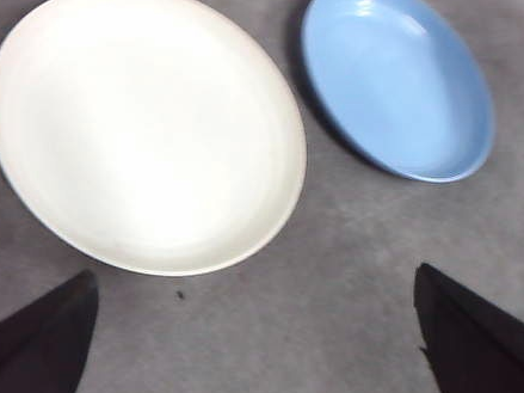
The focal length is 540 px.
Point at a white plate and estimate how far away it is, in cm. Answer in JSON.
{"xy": [145, 124], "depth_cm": 36.2}
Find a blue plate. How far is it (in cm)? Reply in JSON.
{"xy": [396, 79], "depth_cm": 50.1}
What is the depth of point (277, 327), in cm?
34.7
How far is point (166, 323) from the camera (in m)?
0.32
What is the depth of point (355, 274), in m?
0.39
